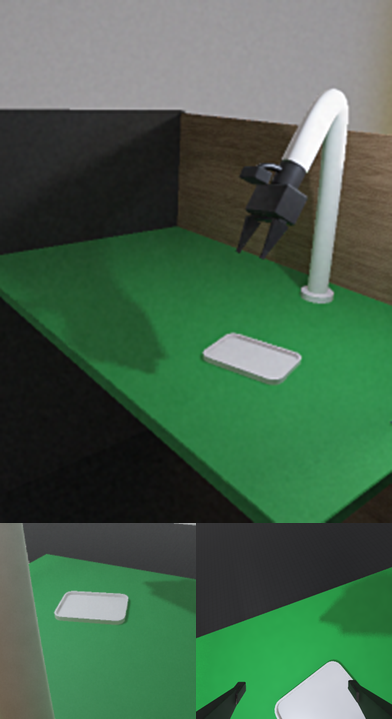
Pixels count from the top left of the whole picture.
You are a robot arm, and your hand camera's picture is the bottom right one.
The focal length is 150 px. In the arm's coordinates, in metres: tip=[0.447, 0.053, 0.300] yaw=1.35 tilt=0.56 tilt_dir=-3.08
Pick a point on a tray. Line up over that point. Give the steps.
Tray: at (320, 697)
Going straight down, the gripper lands at: (315, 691)
Gap right in the image ≈ 0.012 m
Gap up in the image ≈ -0.012 m
Image right, in the arm's axes = (cos(yaw), sin(yaw)) = (cos(1.35), sin(1.35)) = (0.219, 0.976)
Image up, in the arm's axes = (-sin(yaw), cos(yaw)) = (-0.976, 0.219)
Move = gap right × image right + gap up × image up = 0.012 × (0.219, 0.976) + (-0.012) × (-0.976, 0.219) = (0.014, 0.009) m
Target = tip + move = (0.447, 0.053) + (0.014, 0.009) = (0.461, 0.062) m
Length of the move = √(0.014² + 0.009²) = 0.017 m
Already lined up (within 0.02 m)? 0.017 < 0.02, so yes
